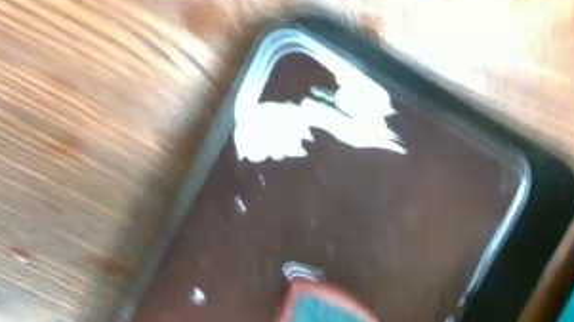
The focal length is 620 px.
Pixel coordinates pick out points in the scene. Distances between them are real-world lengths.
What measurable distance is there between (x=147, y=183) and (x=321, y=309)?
0.376ft

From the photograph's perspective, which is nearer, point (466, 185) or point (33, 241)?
point (33, 241)

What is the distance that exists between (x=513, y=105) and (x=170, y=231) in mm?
202

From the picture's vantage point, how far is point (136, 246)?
1.048 ft

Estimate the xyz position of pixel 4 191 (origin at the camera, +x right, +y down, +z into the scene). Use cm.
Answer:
(-14.2, 1.5, 30.5)

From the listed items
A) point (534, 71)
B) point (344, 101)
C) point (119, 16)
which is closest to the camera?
point (119, 16)

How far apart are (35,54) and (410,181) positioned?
20.6 cm

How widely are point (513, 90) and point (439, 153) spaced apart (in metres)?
0.056

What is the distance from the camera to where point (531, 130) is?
0.356 metres

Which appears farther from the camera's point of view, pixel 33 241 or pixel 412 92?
pixel 412 92

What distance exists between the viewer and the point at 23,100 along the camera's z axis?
11.95 inches

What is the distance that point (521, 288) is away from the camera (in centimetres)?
33.3

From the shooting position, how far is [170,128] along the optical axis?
1.044ft

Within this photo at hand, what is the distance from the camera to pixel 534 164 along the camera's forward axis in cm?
35.2

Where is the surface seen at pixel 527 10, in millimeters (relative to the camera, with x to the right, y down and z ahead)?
(132, -83, 350)

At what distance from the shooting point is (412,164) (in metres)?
0.342

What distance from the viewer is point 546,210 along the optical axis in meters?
0.342

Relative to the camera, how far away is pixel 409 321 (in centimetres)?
35.0

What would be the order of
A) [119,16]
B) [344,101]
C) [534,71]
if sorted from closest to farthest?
1. [119,16]
2. [344,101]
3. [534,71]

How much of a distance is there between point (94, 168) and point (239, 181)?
74 mm

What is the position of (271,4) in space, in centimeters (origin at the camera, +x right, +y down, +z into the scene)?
(-0.8, -8.0, 32.3)

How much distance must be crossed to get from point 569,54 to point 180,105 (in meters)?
0.220

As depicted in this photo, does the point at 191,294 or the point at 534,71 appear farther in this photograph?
the point at 534,71
